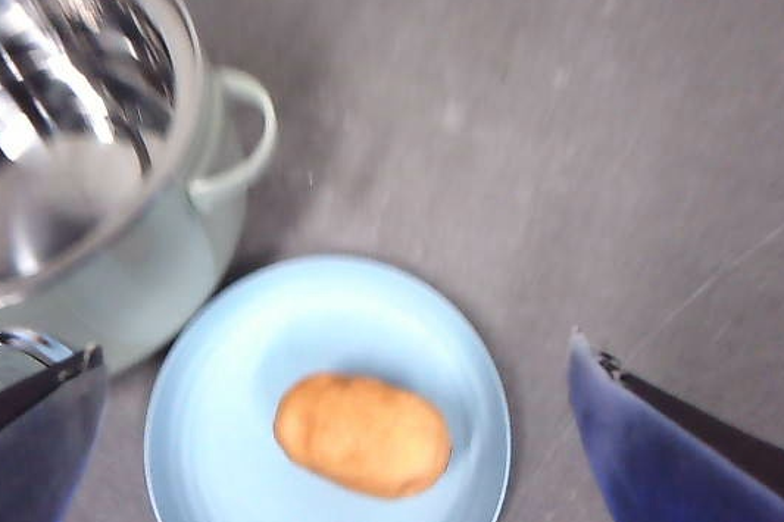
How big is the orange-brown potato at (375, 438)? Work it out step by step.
Real size: about 9.0 cm
Edge pixels: (281, 403), (447, 465)
Apparent size = sqrt((447 - 281)^2 + (465 - 403)^2) = 177 px
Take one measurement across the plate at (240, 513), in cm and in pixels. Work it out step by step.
Real size: about 20.1 cm
Edge pixels: (146, 423), (509, 423)
Apparent size = 509 - 146 = 363 px
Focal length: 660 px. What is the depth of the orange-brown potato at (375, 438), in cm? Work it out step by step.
Distance = focal length * real size / apparent size = 660 * 9.0 / 177 = 33.6 cm
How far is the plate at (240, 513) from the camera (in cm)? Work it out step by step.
Distance = focal length * real size / apparent size = 660 * 20.1 / 363 = 36.5 cm
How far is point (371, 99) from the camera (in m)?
0.49
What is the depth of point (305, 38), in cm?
52.2
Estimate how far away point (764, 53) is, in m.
0.50
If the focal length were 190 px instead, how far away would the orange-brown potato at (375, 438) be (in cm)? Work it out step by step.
Distance = focal length * real size / apparent size = 190 * 9.0 / 177 = 9.7 cm
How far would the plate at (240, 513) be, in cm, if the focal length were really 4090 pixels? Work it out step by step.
Distance = focal length * real size / apparent size = 4090 * 20.1 / 363 = 226.5 cm
